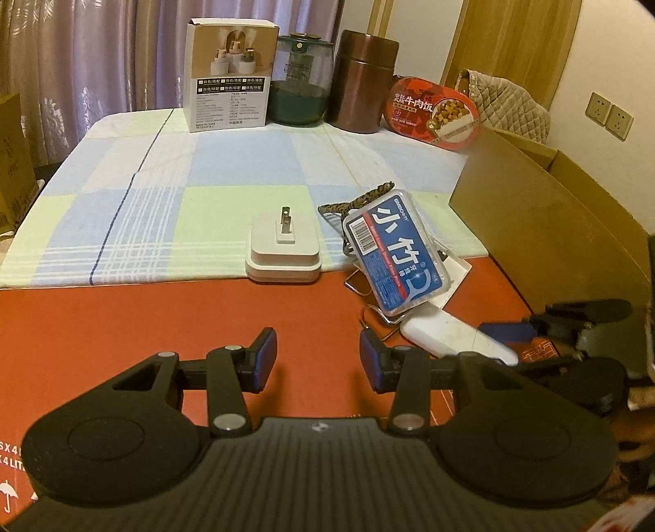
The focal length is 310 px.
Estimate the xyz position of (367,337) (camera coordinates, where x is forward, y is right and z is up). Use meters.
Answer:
(0.129, 0.020, -0.033)

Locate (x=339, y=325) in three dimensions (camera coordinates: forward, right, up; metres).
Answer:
(0.236, 0.015, -0.050)

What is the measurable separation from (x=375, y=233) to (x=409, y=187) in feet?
0.747

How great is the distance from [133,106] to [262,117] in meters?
1.052

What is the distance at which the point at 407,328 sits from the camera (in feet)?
0.752

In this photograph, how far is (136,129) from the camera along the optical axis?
0.424 meters

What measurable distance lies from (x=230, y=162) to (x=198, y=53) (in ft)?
0.608

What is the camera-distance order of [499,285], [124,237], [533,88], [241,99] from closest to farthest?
[124,237], [499,285], [241,99], [533,88]

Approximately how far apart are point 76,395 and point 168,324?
93mm

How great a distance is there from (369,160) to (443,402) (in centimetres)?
37.5

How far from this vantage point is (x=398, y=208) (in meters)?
0.221

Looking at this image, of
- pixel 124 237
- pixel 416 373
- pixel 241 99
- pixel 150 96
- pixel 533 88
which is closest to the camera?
pixel 416 373

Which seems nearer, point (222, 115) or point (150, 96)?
point (222, 115)

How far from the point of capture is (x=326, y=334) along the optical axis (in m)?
0.228

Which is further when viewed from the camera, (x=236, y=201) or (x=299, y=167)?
(x=299, y=167)

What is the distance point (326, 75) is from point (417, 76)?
1.247 feet

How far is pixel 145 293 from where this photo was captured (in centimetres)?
22.0

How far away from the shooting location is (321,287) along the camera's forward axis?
262 millimetres

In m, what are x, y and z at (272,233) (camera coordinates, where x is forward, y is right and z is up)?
(0.253, -0.040, 0.023)

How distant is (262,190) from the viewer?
34.9 cm

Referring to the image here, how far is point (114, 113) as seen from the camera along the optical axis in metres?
1.058

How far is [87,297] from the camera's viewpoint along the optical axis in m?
0.202

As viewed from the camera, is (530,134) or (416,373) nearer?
(416,373)
